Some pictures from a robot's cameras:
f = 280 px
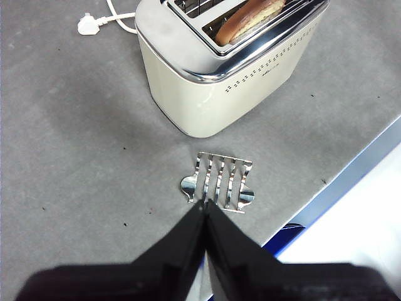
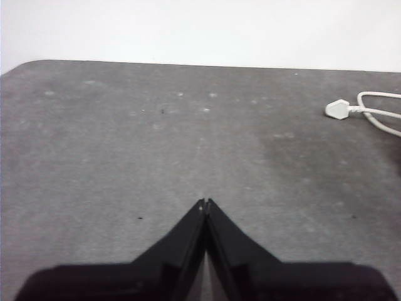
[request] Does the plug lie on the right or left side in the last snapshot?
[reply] right
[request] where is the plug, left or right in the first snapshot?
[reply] left
